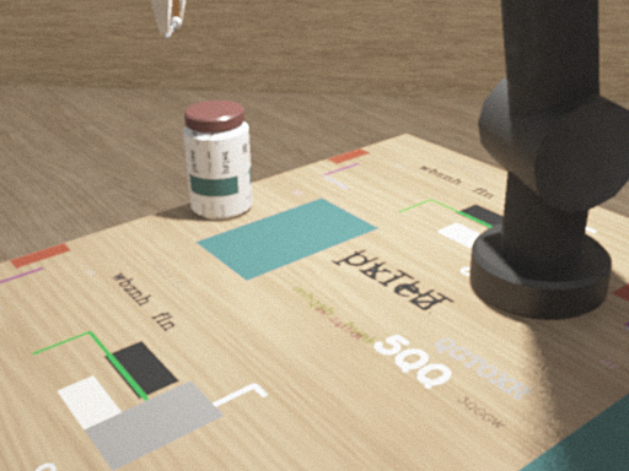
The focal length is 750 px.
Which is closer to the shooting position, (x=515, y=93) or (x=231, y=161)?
(x=515, y=93)

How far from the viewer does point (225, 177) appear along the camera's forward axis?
739mm

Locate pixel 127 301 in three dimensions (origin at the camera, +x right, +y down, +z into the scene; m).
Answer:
(-0.159, 0.056, 0.636)

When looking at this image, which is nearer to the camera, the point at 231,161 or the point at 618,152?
the point at 618,152

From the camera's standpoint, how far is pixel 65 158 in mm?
2540

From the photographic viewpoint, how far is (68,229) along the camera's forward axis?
207.4cm

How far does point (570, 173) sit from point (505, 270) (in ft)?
0.318

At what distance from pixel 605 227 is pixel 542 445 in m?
0.320

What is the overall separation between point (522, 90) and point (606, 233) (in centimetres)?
24.3

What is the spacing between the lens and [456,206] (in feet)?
2.561

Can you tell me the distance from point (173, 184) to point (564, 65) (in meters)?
1.910

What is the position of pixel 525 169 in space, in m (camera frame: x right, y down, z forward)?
(0.153, -0.048, 0.551)

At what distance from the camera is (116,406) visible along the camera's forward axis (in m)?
0.519

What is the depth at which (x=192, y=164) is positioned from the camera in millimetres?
742

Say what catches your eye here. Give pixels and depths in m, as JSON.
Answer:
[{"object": "jar", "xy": [218, 158], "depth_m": 0.729}]

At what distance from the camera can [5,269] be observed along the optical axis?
0.687m

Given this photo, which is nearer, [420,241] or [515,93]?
[515,93]

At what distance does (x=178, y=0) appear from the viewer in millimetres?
480
